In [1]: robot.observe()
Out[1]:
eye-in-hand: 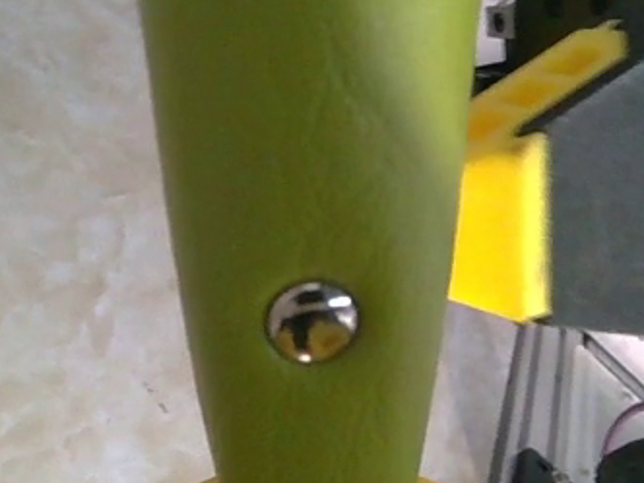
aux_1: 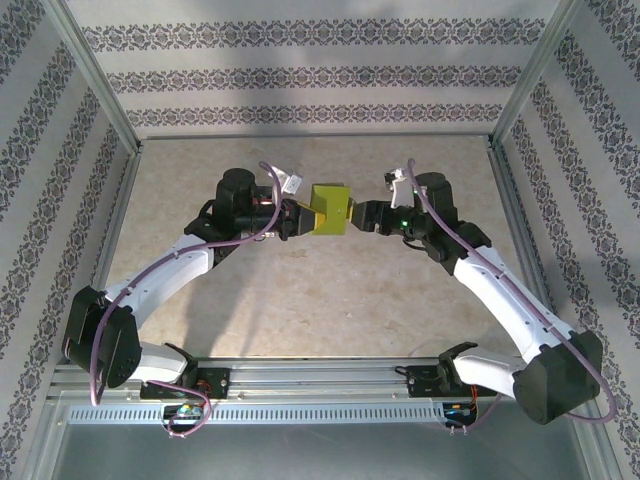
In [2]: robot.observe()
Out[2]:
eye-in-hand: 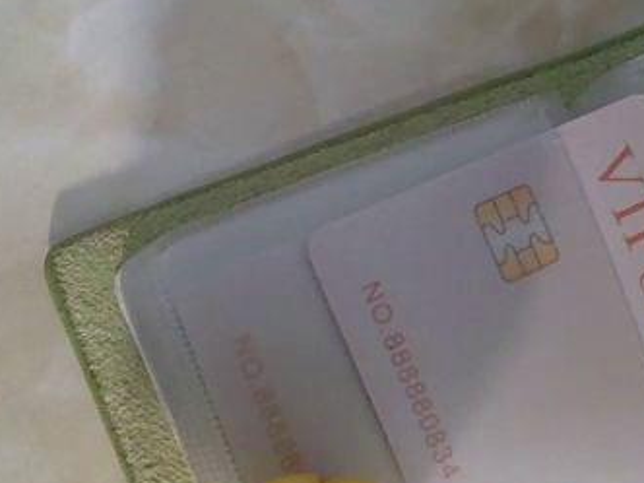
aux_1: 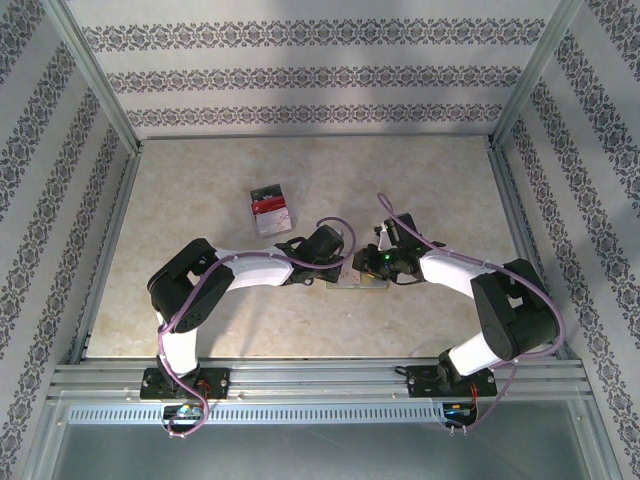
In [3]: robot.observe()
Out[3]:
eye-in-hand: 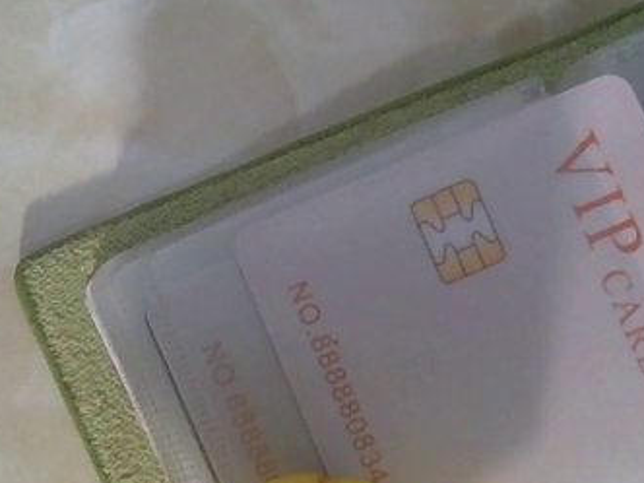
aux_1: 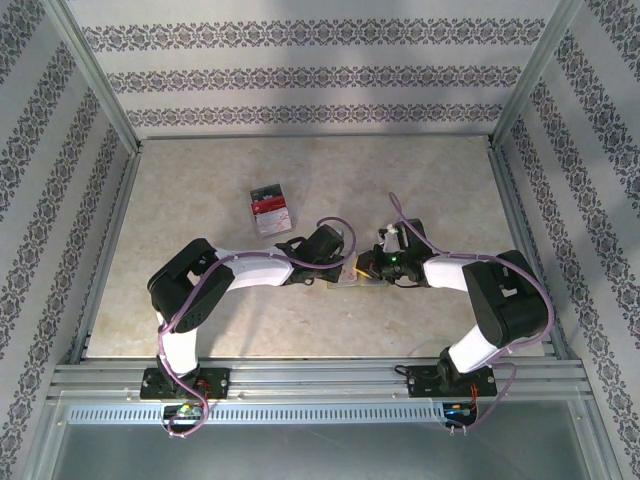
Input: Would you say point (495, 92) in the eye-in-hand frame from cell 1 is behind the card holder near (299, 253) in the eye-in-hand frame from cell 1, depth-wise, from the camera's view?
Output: yes
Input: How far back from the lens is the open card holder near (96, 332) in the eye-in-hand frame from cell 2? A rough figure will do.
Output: Around 10 cm.
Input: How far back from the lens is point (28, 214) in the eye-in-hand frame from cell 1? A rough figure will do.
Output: About 43 cm.
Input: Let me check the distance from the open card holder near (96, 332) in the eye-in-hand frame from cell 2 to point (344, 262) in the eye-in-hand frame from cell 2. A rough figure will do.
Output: The distance is about 3 cm.
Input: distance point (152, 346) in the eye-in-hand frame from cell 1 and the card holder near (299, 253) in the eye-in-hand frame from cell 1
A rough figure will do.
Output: Around 39 cm.
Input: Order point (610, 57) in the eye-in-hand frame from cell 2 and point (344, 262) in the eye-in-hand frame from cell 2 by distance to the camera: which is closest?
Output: It looks like point (344, 262) in the eye-in-hand frame from cell 2 is nearer.
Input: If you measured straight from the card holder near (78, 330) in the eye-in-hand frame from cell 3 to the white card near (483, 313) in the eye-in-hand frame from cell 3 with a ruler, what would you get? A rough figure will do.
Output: About 5 cm apart.
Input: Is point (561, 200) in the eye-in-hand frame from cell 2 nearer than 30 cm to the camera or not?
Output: yes
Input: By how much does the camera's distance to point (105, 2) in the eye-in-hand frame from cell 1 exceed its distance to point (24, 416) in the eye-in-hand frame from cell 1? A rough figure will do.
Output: by 24 cm
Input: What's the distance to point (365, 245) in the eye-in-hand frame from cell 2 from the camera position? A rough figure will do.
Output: 10 cm or so.
